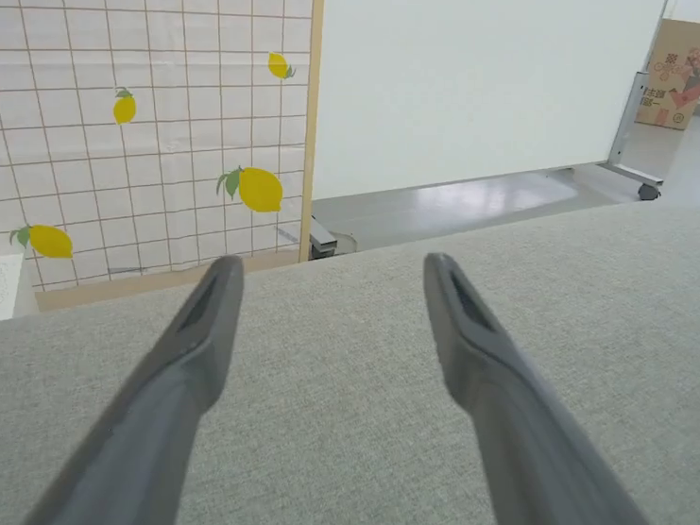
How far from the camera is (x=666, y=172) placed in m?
1.748

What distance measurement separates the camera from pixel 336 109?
987mm

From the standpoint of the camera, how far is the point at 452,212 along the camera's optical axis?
1.313 m

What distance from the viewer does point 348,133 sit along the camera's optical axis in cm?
103.2

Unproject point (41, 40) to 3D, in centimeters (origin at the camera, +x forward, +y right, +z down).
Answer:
(53.8, -39.2, -28.3)

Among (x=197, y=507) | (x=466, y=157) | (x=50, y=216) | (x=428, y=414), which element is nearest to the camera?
(x=197, y=507)

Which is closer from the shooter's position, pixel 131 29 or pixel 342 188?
pixel 131 29

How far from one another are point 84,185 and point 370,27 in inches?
25.03

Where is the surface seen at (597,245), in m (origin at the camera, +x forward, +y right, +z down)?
(0.395, 0.203, -0.015)

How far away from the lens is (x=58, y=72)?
0.565m

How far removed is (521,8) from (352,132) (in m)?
0.509

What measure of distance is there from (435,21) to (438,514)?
1041mm

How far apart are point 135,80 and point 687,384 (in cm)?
67.9

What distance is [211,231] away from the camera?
0.795 m

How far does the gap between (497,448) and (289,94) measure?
0.735 m

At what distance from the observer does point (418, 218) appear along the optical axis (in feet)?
4.129

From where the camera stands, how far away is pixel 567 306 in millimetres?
304

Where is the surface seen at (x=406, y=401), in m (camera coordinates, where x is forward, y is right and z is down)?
(0.217, 0.025, 0.063)

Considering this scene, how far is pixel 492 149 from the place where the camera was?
1.278m

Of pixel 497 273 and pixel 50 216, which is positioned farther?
pixel 50 216

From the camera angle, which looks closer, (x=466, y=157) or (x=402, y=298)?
(x=402, y=298)

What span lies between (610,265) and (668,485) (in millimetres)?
198

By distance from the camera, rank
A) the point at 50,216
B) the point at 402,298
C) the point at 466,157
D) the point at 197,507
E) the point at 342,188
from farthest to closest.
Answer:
the point at 466,157 → the point at 342,188 → the point at 50,216 → the point at 402,298 → the point at 197,507
